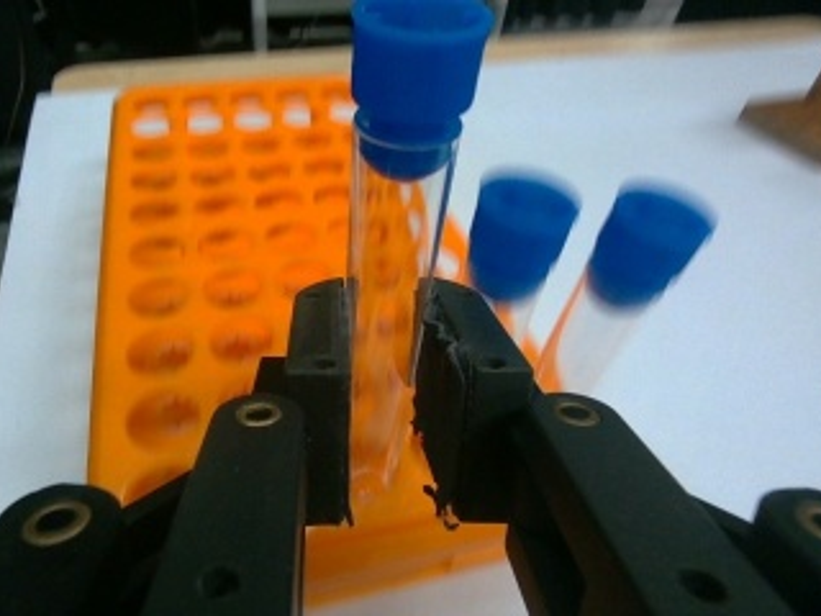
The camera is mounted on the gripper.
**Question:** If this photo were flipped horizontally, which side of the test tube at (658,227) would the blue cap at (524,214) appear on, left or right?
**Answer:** right

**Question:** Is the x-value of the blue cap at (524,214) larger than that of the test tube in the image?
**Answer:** no

